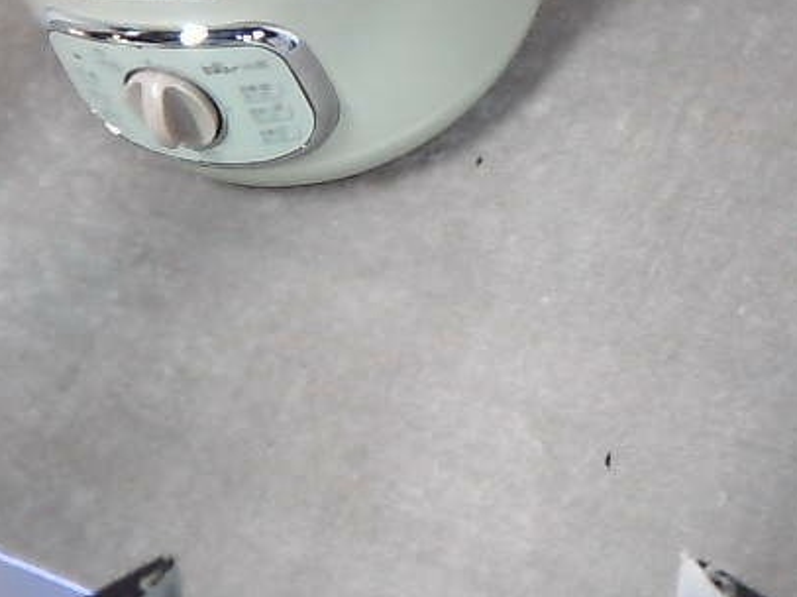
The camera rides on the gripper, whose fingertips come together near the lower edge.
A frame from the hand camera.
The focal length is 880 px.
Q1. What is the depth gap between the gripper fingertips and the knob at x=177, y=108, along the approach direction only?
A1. Roughly 10.3 inches ahead of the tips.

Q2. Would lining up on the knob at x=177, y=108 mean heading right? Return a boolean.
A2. False

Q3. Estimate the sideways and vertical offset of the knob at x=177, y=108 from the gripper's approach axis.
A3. Move the gripper 4.2 inches to the left and 2.2 inches up.

